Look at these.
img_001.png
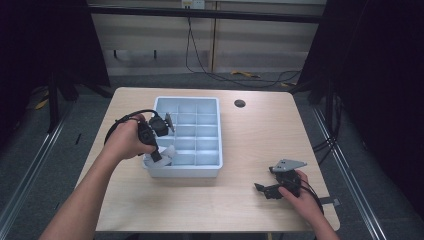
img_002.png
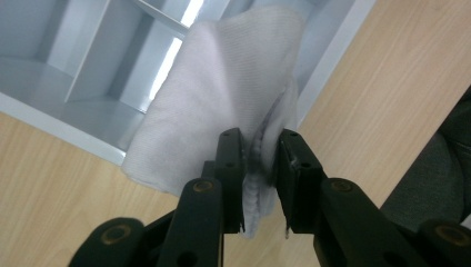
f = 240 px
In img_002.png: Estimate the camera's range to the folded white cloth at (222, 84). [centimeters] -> It's 9.9 cm away.
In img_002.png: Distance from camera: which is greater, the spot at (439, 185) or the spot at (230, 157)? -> It's the spot at (439, 185).
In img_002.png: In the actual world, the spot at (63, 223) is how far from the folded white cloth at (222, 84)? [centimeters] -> About 22.3 cm, straight-line.
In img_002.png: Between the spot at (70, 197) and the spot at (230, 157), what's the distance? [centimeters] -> It comes to 20.7 cm.
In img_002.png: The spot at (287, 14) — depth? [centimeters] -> Around 9.2 cm.
